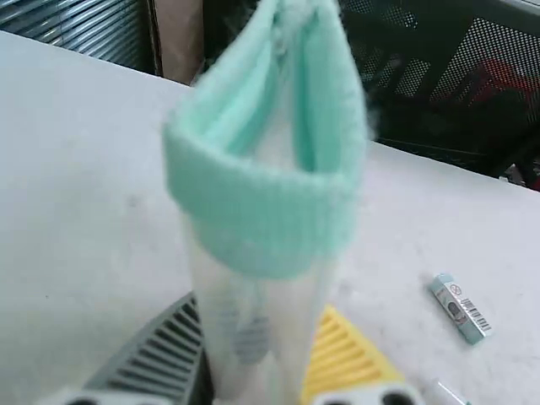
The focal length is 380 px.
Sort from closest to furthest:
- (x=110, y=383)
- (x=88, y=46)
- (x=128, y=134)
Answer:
1. (x=110, y=383)
2. (x=128, y=134)
3. (x=88, y=46)

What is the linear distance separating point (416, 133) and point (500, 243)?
0.894ft

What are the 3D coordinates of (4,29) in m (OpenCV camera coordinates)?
(-0.447, -0.294, 0.638)

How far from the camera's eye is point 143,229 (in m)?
0.31

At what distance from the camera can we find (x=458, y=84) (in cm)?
53.4

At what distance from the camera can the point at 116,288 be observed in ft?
0.89

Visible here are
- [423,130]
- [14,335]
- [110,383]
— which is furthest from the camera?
[423,130]

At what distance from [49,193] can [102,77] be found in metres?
0.19

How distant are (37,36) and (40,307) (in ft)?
2.19

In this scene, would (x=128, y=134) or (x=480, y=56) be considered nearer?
(x=128, y=134)

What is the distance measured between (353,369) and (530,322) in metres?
0.33

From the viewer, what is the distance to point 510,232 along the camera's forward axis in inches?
16.27

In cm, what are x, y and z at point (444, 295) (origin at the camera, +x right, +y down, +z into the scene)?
(14.8, 7.8, 32.4)

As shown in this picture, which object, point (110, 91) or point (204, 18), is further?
point (204, 18)

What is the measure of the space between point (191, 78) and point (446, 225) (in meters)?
1.08

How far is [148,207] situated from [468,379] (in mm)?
285

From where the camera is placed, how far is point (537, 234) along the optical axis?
422mm

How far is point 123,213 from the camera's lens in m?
0.32

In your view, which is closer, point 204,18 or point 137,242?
point 137,242

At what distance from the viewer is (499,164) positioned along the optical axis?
650 millimetres

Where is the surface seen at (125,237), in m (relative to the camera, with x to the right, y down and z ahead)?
(-0.114, 0.026, 0.302)

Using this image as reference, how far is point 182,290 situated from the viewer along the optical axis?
28.1 cm

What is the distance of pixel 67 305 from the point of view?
255 mm
